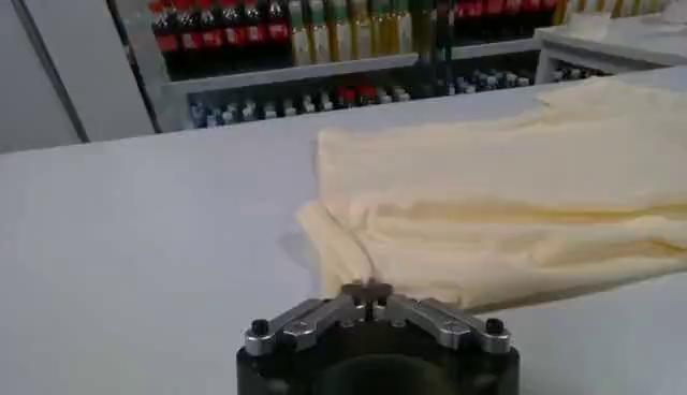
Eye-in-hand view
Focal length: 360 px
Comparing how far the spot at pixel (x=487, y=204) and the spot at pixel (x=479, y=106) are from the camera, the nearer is the spot at pixel (x=487, y=204).
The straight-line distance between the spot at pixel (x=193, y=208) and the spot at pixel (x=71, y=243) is 0.10 metres.
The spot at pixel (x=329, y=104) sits 1.33 metres from the camera.
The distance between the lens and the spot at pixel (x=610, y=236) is 0.25 metres.
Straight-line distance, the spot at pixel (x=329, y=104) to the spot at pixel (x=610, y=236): 1.17 metres.
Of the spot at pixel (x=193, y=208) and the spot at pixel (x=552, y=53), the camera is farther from the spot at pixel (x=552, y=53).
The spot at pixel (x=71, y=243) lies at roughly 0.31 metres from the camera.
